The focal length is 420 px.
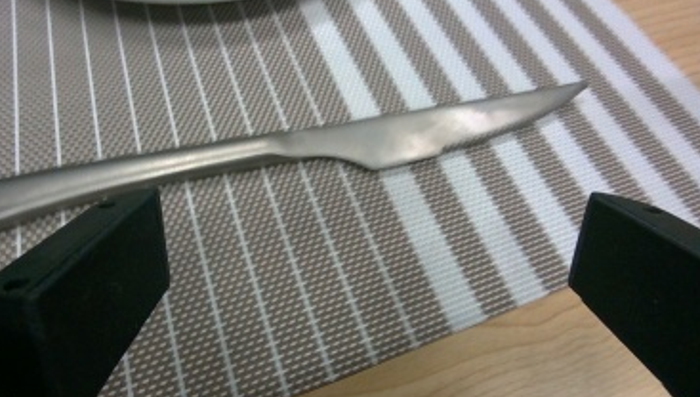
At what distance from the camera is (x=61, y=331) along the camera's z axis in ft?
0.18

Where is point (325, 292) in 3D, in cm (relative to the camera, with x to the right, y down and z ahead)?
(-0.8, 2.8, 12.4)

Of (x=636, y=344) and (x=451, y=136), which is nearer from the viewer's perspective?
(x=636, y=344)

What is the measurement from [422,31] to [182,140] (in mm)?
112

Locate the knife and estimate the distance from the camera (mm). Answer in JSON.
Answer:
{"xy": [250, 157], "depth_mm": 136}

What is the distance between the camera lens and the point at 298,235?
131mm

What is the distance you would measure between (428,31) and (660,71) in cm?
10.5

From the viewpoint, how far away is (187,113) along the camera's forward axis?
0.484 ft

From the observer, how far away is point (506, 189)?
148 millimetres

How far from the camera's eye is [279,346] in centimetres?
11.6

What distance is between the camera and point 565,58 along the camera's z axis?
184mm

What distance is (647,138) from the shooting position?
0.17 meters

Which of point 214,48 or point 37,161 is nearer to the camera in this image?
point 37,161

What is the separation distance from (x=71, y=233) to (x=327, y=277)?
0.244 ft

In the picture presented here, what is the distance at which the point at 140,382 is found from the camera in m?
0.11

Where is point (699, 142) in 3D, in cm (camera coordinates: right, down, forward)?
(13.9, -2.2, 17.0)

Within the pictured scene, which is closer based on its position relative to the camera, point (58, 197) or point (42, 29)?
point (58, 197)

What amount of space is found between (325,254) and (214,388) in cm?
4.8
